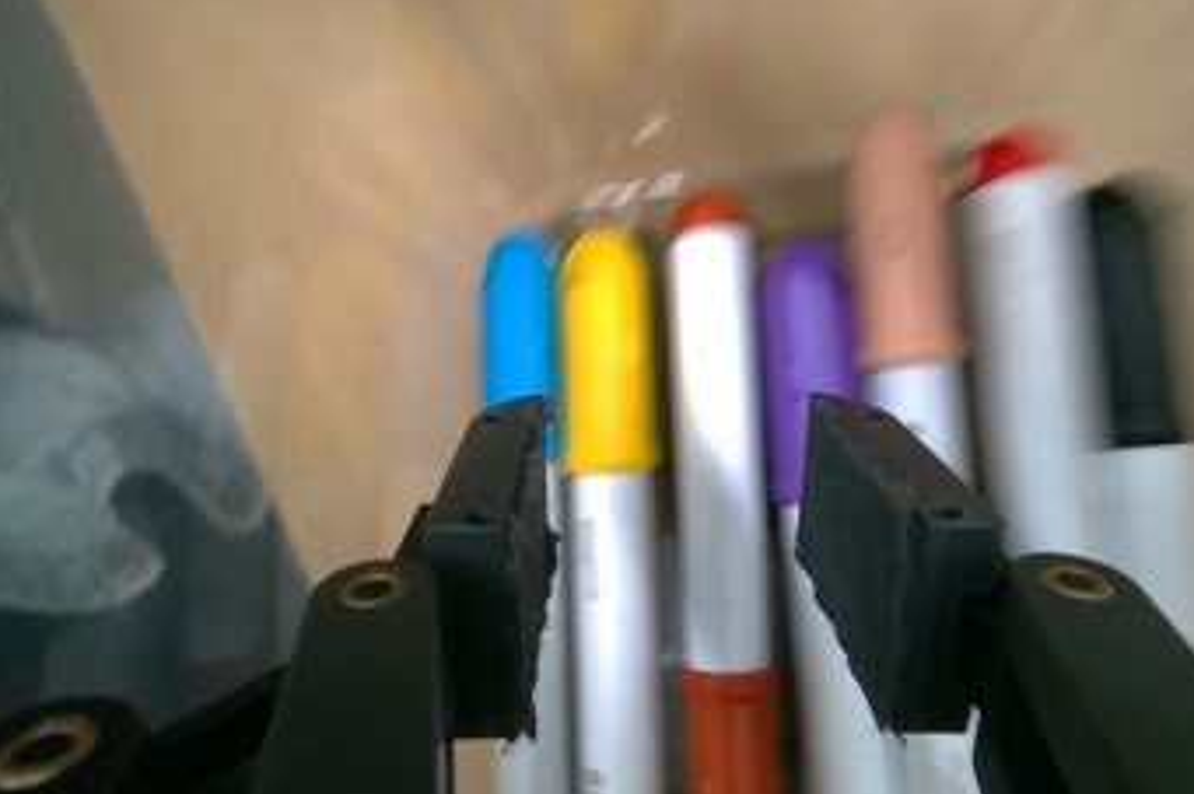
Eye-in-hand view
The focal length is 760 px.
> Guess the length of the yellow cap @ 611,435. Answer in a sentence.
The longest visible dimension of the yellow cap @ 611,435 is 1.8 inches.
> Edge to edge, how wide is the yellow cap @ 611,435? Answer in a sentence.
The estimated width of the yellow cap @ 611,435 is 0.6 inches.
